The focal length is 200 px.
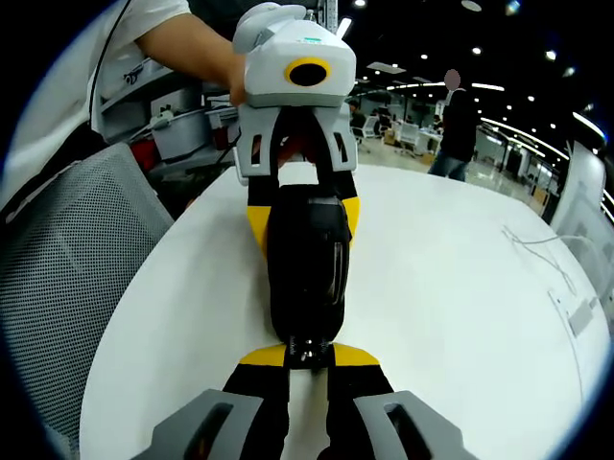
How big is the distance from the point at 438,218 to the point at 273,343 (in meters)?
0.305

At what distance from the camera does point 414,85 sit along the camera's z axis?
361.5 cm

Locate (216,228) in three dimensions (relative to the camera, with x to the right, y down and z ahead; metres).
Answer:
(-0.127, -0.020, 0.256)

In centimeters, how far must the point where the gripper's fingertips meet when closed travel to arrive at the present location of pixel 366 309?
5.5

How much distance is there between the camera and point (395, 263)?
20.2cm

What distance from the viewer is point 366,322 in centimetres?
14.8

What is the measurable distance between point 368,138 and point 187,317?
5.119 m

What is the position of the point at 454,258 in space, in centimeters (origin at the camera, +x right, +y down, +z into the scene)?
(17.8, 1.8, 20.5)

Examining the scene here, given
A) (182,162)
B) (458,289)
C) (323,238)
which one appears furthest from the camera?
(182,162)

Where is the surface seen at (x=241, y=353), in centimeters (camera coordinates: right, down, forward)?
(-4.9, 7.9, 12.5)

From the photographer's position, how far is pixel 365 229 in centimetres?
25.4

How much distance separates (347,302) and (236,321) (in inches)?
3.68

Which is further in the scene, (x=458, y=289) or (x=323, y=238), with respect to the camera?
(x=458, y=289)

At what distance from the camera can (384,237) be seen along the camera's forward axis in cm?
24.0

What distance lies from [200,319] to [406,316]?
0.173 m

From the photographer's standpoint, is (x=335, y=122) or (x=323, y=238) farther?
(x=335, y=122)

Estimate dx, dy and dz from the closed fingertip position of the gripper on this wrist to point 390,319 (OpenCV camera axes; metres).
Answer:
(0.062, 0.001, 0.023)

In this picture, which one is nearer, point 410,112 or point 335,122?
point 335,122

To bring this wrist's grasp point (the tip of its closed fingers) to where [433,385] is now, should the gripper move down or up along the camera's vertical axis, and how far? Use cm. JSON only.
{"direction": "down", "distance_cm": 3.9}

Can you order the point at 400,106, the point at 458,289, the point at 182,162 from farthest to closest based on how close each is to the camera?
1. the point at 400,106
2. the point at 182,162
3. the point at 458,289

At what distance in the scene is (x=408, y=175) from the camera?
0.461 meters

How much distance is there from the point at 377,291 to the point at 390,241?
0.085 metres

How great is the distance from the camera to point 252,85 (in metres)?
0.100

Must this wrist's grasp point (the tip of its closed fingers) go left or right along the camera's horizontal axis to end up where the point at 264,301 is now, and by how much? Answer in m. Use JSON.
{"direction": "left", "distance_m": 0.043}

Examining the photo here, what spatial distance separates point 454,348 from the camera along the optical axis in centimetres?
11.7

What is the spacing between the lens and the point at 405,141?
3651 mm
